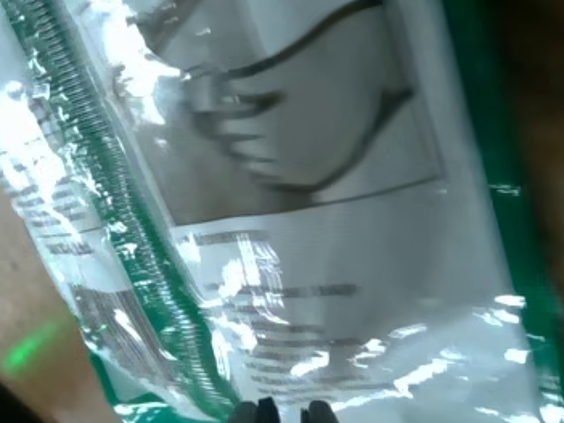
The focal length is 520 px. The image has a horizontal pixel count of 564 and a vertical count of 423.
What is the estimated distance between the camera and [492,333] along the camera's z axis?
101mm

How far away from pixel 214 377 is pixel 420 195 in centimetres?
8.9

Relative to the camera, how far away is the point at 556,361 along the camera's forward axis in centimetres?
9.2

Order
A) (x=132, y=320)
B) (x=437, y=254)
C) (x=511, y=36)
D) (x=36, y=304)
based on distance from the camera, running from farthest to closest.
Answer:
(x=36, y=304), (x=132, y=320), (x=437, y=254), (x=511, y=36)

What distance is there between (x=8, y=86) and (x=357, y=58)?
0.102 m

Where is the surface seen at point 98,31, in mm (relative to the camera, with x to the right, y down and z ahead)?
(-39, -38, 112)

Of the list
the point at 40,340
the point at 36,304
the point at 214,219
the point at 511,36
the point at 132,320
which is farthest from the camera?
the point at 40,340

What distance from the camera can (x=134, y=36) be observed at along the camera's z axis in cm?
10.8

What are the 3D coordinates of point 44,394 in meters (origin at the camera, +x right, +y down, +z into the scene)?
(-0.132, 0.101, 0.280)

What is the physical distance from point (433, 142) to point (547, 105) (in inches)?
0.94

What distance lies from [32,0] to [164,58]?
3.8 centimetres

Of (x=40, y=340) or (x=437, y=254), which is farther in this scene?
(x=40, y=340)

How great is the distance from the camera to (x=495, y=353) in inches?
4.06

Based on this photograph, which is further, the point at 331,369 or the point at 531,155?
the point at 331,369

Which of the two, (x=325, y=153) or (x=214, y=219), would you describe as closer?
(x=325, y=153)

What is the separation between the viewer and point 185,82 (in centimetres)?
10.8

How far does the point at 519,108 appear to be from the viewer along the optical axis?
72 mm

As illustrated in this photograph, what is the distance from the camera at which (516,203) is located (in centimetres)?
8.6

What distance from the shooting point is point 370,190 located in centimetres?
10.1

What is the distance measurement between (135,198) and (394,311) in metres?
0.069

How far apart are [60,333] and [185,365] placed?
0.280ft

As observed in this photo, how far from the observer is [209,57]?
0.336 feet

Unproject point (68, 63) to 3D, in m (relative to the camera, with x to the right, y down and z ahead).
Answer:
(-0.050, -0.034, 0.123)
